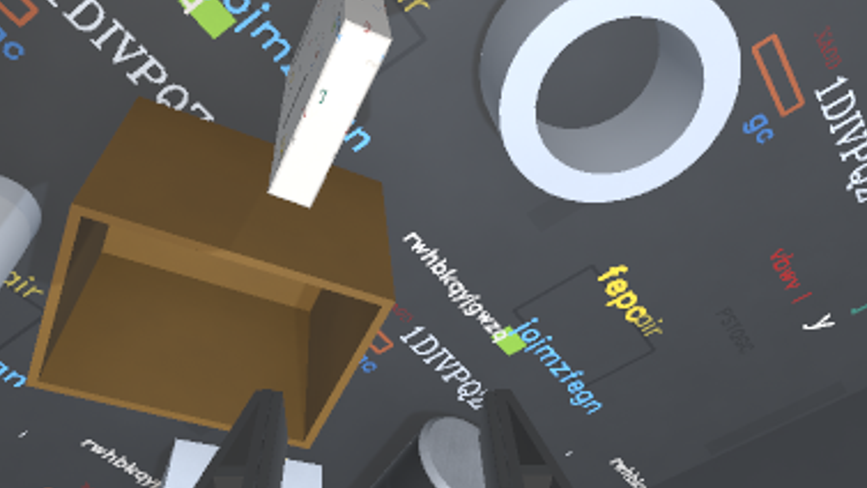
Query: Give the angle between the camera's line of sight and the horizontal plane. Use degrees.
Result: 53°
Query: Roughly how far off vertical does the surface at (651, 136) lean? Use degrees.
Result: 0°
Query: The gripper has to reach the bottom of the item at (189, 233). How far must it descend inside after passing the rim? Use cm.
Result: 9.4cm
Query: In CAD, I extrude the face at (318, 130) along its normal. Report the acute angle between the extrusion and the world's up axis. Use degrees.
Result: 0°
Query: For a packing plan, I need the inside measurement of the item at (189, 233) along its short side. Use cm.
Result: 9.4cm
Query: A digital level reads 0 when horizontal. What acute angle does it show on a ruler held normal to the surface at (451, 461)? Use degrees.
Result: 0°
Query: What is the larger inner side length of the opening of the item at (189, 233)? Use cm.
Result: 12.4cm
